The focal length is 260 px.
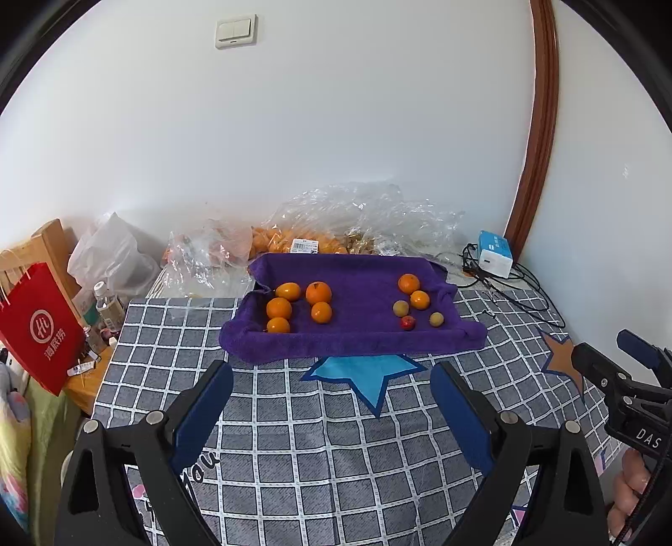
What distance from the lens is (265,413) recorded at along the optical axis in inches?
10.93

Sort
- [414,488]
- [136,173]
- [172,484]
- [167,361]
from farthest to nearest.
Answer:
[136,173], [167,361], [414,488], [172,484]

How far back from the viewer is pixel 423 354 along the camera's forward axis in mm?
365

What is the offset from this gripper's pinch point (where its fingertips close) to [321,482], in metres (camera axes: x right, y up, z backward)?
(-0.010, -0.165, -0.086)

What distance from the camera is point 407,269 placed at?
508 mm

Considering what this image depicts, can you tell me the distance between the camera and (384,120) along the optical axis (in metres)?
0.481

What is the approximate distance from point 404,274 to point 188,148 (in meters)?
0.556

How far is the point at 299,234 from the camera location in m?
0.546

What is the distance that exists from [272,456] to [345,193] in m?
0.501

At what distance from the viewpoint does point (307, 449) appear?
0.247 m

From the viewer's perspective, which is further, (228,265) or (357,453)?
(228,265)

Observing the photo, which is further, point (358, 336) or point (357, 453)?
point (358, 336)

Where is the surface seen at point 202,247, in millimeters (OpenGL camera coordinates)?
(-248, 85, -448)

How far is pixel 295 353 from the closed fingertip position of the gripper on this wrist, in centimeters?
22.3

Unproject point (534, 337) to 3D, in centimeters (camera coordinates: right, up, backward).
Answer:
(39.8, -9.0, -38.7)

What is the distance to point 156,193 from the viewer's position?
513 millimetres

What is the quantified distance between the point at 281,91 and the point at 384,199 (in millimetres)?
346

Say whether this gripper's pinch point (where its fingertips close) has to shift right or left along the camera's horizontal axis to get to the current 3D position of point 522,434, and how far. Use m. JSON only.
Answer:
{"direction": "right", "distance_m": 0.060}

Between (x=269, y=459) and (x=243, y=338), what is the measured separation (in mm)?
155

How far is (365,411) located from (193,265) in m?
0.383

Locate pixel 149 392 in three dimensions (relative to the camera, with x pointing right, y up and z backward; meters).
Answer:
(-0.248, -0.136, -0.268)

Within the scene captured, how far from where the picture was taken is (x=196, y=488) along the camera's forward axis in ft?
0.623

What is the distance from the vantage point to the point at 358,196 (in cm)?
55.0

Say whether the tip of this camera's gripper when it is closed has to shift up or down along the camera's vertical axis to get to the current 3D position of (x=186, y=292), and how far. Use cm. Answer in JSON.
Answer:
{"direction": "up", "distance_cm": 3.4}

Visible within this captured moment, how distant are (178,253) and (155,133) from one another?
0.331 metres

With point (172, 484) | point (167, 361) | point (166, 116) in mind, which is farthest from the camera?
point (166, 116)

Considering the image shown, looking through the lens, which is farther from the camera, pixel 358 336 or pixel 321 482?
pixel 358 336
